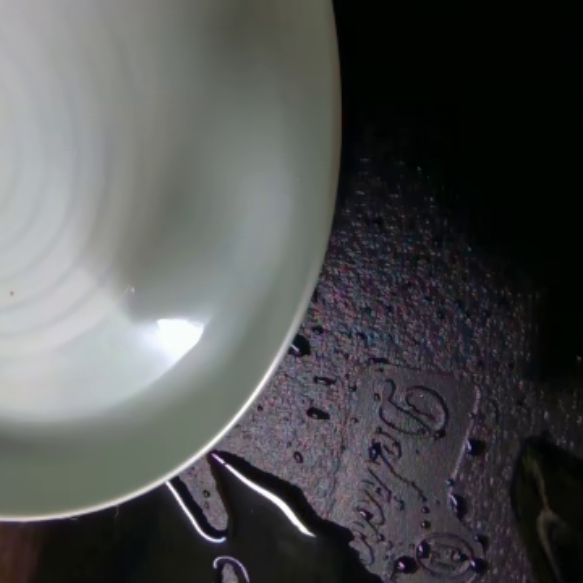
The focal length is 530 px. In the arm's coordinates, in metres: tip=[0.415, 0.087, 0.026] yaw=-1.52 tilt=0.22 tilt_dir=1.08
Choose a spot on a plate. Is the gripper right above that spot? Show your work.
Plate: at (36, 172)
Where the gripper would land: (273, 389)
Gap right in the picture ≈ -0.055 m
Gap up in the picture ≈ 0.051 m
Picture right, in the arm's axes = (cos(yaw), sin(yaw)) = (cos(-1.52), sin(-1.52)) = (0.051, -0.999)
Picture up, in the arm's axes = (-sin(yaw), cos(yaw)) = (0.999, 0.051)
Move = gap right * picture right + gap up * picture up = -0.055 * (0.051, -0.999) + 0.051 * (0.999, 0.051) = (0.048, 0.058) m
Goal = tip + move = (0.415, 0.087) + (0.048, 0.058) = (0.463, 0.145) m
Length of the move = sqrt(0.048^2 + 0.058^2) = 0.075 m
Lined up (within 0.02 m)? 0.075 >= 0.02, so no
